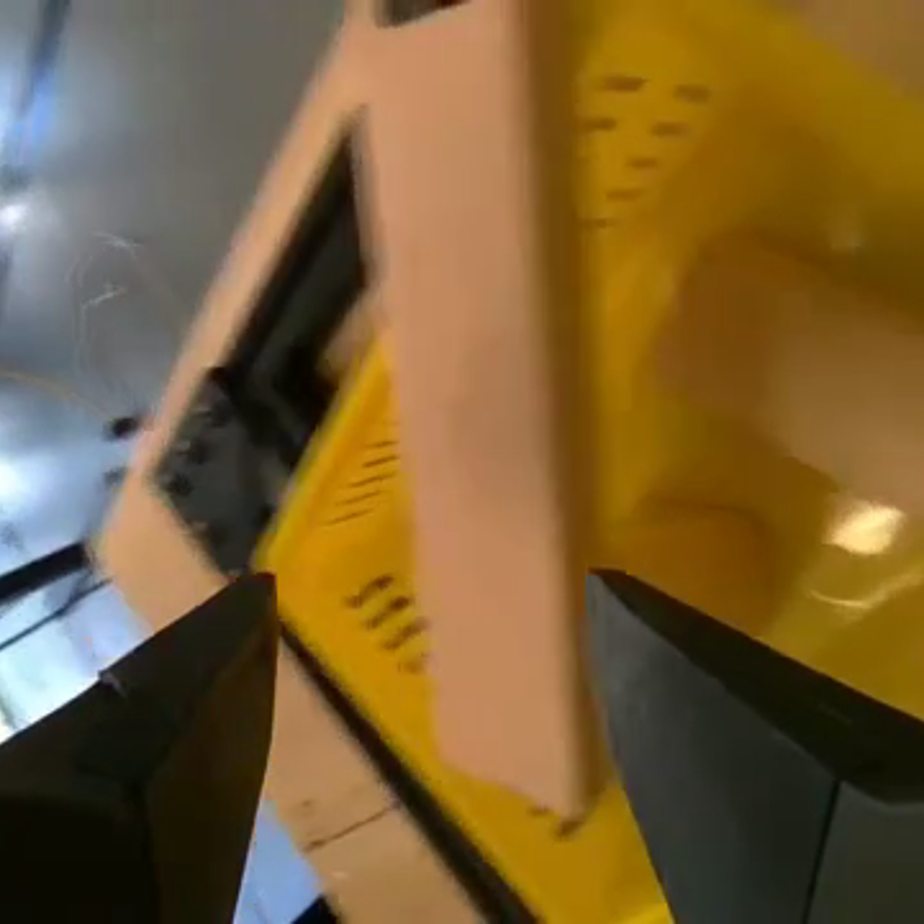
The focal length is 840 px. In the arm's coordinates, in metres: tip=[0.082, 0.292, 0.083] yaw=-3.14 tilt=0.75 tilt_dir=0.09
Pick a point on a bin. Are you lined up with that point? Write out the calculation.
Bin: at (873, 386)
Spot straight below the gripper: (563, 534)
Error right in the picture ≈ 0.028 m
Error up in the picture ≈ 0.019 m
Picture right, in the arm's axes = (cos(yaw), sin(yaw)) = (cos(-3.14), sin(-3.14)) = (-1.000, -0.002)
Picture up, in the arm's axes = (-sin(yaw), cos(yaw)) = (0.002, -1.000)
Move = error right × picture right + error up × picture up = 0.028 × (-1.000, -0.002) + 0.019 × (0.002, -1.000) = (-0.028, -0.019) m
Goal = tip + move = (0.082, 0.292) + (-0.028, -0.019) = (0.054, 0.273) m
Distance to move = √((-0.028)² + (-0.019)²) = 0.034 m
Lined up (within 0.02 m)? 0.034 ≥ 0.02, so no
